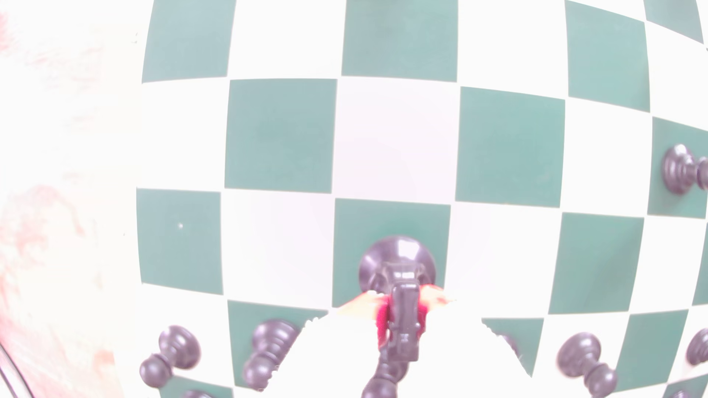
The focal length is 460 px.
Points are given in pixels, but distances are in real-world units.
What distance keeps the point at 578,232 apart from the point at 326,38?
0.349 ft

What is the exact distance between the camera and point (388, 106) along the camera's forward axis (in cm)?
14.0

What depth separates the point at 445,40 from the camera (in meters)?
0.14

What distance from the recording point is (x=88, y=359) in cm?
15.7

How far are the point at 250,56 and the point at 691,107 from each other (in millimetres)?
170

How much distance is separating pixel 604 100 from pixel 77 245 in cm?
21.1

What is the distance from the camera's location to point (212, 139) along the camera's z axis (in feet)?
0.47

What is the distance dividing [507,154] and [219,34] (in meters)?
0.10

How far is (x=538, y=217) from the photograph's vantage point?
0.14 metres

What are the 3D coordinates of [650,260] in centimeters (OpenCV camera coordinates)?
(10.7, 2.0, 14.3)

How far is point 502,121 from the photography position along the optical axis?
0.14 m

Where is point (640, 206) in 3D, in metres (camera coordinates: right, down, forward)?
(0.099, -0.001, 0.140)

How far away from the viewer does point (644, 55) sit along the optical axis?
133 millimetres

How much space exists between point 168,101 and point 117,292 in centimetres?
7.8

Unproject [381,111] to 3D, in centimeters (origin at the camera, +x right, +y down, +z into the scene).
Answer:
(0.3, -3.0, 14.0)

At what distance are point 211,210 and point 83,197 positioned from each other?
6.1cm

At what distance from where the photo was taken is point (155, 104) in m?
0.14

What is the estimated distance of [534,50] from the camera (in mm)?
135
